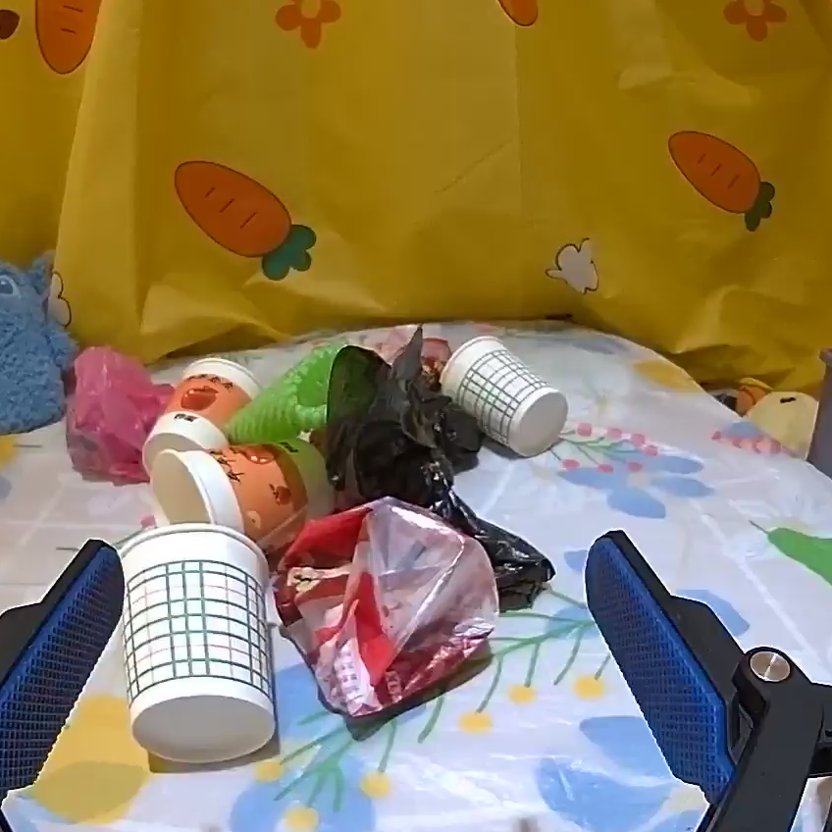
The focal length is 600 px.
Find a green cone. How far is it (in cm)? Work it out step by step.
Pixel: (294, 391)
Endpoints: (278, 378), (316, 430)
Span in the image = √((316 - 278)² + (430 - 378)²) = 64 px
Actual span ≈ 3.0 cm
Distance from the camera = focal length · actual span / span in the image = 600 · 3.0 / 64 = 28.1 cm
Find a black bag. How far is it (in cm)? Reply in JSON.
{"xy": [412, 436], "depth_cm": 27.3}
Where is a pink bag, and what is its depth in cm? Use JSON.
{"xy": [113, 411], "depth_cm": 37.0}
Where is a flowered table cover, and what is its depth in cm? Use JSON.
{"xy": [706, 504], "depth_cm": 32.4}
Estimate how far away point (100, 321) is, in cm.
52.3
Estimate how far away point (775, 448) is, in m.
0.37
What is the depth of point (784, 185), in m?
0.58
